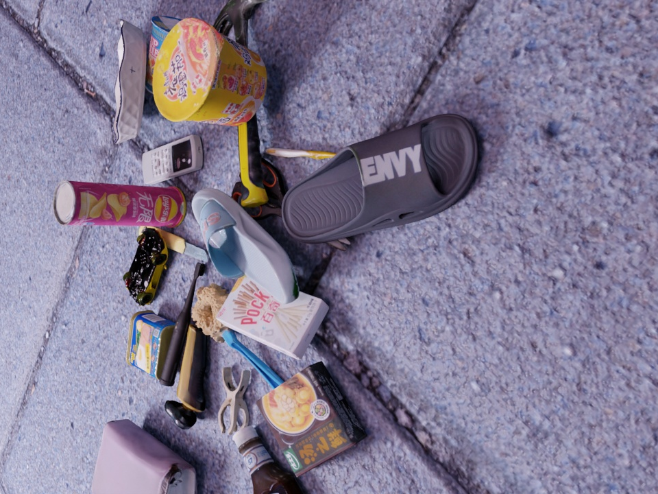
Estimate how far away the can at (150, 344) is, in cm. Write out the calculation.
Edge pixels: (155, 313), (139, 369)
Real size across the line of sight ≈ 10.1 cm
Size in the image = √((155 − 139)² + (369 − 313)²) = 58 px
Focal length ≈ 630 px
Distance from the camera = focal length × real size / size in the image = 630 × 10.1 / 58 = 109.7 cm
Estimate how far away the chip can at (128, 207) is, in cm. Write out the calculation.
Edge pixels: (53, 202), (186, 205)
Real size across the line of sight ≈ 21.5 cm
Size in the image = √((186 − 53)² + (205 − 202)²) = 133 px
Distance from the camera = focal length × real size / size in the image = 630 × 21.5 / 133 = 101.8 cm
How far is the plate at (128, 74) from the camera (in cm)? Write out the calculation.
Edge pixels: (130, 22), (122, 142)
Real size across the line of sight ≈ 20.5 cm
Size in the image = √((130 − 122)² + (142 − 22)²) = 120 px
Distance from the camera = focal length × real size / size in the image = 630 × 20.5 / 120 = 107.6 cm
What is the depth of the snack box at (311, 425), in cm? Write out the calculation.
Edge pixels: (289, 378), (333, 456)
Real size across the line of sight ≈ 12.0 cm
Size in the image = √((333 − 289)² + (456 − 378)²) = 90 px
Distance from the camera = focal length × real size / size in the image = 630 × 12.0 / 90 = 84.0 cm
